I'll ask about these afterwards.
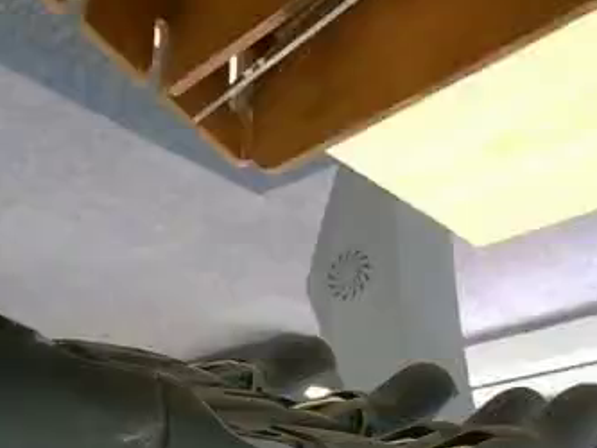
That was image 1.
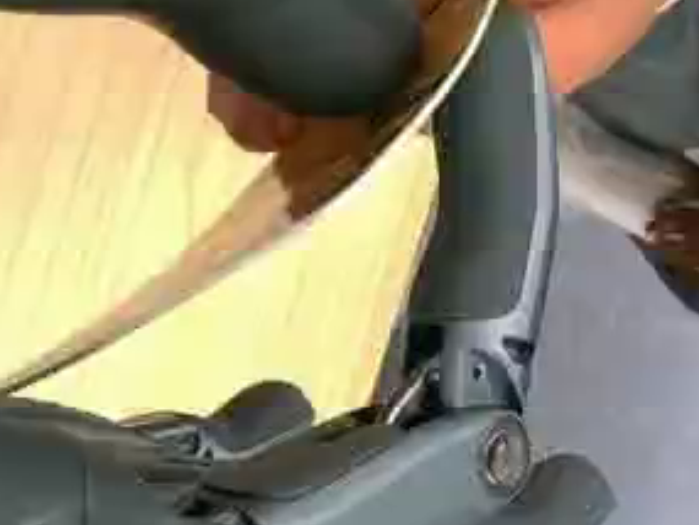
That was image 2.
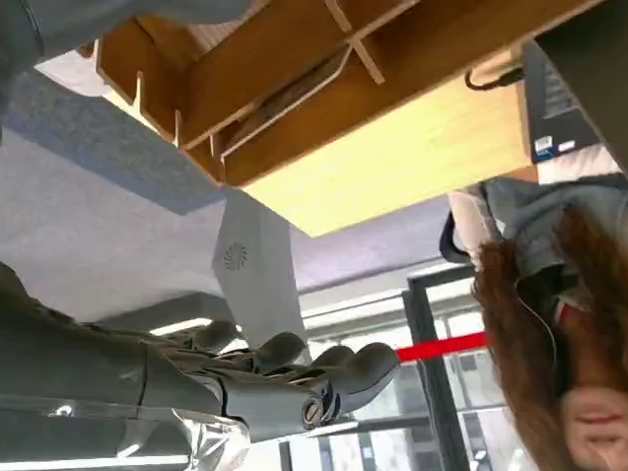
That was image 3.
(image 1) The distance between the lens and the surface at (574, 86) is 1.4 ft.
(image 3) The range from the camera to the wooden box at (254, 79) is 0.7 ft.
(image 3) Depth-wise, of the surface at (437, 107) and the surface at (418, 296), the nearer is the surface at (437, 107).
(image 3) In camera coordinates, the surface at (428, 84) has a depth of 0.6 ft.
